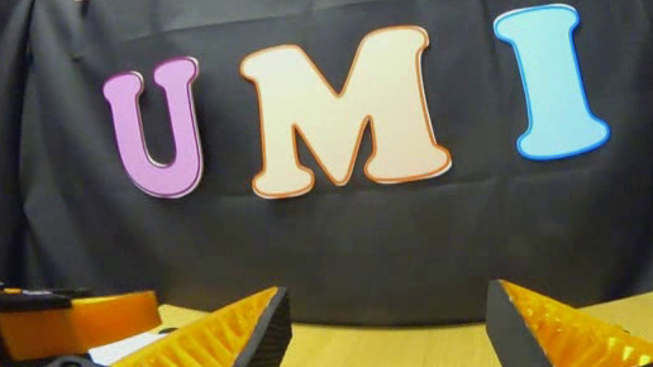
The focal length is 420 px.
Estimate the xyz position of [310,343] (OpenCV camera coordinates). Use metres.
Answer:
(-0.041, 0.362, 0.740)

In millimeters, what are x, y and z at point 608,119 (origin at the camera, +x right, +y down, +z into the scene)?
(483, -107, 561)

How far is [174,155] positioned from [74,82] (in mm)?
409

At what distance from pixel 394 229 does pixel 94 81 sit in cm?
80.0

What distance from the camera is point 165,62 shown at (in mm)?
784

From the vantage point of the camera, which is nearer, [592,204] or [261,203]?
[592,204]

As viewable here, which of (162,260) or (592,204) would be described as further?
(162,260)

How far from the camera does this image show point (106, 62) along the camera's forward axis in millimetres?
842

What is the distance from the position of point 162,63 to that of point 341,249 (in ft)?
1.878

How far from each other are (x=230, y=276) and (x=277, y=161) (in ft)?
0.987

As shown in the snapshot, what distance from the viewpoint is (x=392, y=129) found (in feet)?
2.255

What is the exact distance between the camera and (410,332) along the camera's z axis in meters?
0.725

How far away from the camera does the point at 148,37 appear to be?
822 mm

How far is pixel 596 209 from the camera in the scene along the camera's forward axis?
58.3 centimetres

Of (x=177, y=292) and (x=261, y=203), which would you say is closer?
(x=261, y=203)

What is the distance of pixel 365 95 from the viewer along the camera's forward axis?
2.301 feet

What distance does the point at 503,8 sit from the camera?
2.025ft

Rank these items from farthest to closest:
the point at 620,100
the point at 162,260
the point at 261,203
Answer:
the point at 162,260 → the point at 261,203 → the point at 620,100

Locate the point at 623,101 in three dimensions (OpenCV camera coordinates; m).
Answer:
(0.515, -0.142, 0.548)

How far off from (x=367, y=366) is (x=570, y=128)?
584 mm

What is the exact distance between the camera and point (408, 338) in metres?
0.705

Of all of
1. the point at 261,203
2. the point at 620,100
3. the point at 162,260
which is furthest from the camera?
the point at 162,260

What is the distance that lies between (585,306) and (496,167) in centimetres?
37.2
